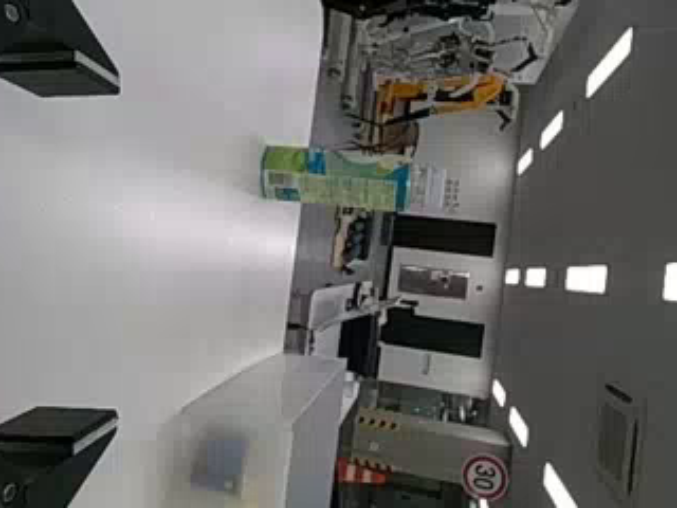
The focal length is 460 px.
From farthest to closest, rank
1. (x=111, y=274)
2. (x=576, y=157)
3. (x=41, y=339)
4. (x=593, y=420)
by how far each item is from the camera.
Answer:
(x=576, y=157), (x=593, y=420), (x=111, y=274), (x=41, y=339)

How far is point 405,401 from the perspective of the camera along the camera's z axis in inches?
379.38

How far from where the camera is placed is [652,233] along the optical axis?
3729mm

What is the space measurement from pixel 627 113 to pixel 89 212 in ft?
17.482

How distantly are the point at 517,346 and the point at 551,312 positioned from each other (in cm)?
151.6

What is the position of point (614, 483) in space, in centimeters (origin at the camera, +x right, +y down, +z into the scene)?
(225.5, 188.0, 373.2)

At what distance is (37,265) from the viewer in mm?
202

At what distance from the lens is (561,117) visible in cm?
648.4

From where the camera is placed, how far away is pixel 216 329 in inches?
15.65

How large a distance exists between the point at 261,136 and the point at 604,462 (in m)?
4.662

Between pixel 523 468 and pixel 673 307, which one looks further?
pixel 523 468

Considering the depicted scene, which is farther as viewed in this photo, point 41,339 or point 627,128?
point 627,128

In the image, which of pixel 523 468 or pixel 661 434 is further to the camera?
pixel 523 468

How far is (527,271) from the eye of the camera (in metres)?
7.238

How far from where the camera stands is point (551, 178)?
21.619 feet

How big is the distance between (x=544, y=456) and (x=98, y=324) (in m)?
6.164

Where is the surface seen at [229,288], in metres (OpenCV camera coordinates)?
(-0.099, 0.032, 0.414)

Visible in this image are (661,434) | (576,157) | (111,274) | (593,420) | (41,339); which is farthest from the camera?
(576,157)

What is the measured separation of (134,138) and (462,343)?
32.197ft

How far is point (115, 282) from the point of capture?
25.8 cm

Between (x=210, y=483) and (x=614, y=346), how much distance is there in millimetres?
4597

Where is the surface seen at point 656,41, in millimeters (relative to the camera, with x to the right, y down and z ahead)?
(2832, -1897, 4050)

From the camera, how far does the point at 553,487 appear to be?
494.4 cm
